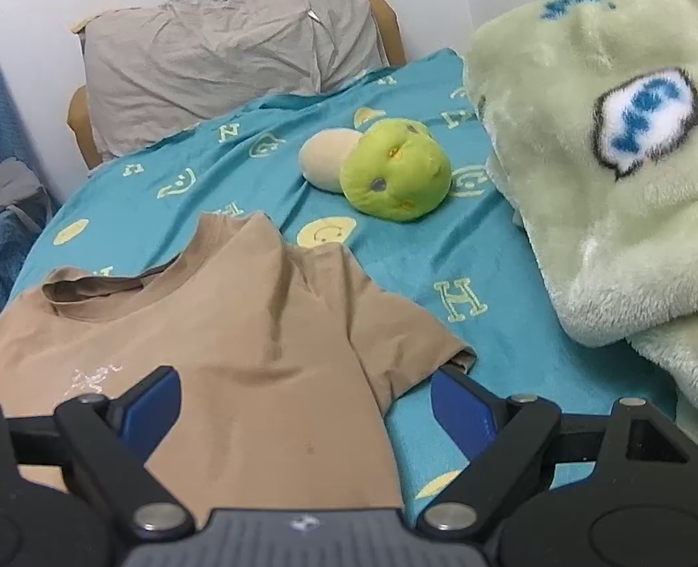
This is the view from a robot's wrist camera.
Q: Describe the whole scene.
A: A tan short-sleeved shirt is spread out on a bed with a teal sheet printed with yellow smiley faces and letters. A green and beige plush toy lies beyond the shirt, with a grey pillow at the head of the bed and a fluffy pale green blanket on the right. The two jaws of a black gripper with blue pads are visible at the bottom.
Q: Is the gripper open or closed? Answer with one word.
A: Open
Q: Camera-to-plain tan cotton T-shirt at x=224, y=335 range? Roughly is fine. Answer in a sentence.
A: The camera's distance to the plain tan cotton T-shirt at x=224, y=335 comes out to 37cm.
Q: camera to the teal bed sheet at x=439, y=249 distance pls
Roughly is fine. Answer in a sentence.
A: In camera coordinates, the teal bed sheet at x=439, y=249 has a depth of 47cm.
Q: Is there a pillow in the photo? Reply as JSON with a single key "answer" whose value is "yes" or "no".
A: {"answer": "yes"}
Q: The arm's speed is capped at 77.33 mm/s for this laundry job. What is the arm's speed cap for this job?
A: The arm's speed cap is 77.33 mm/s.
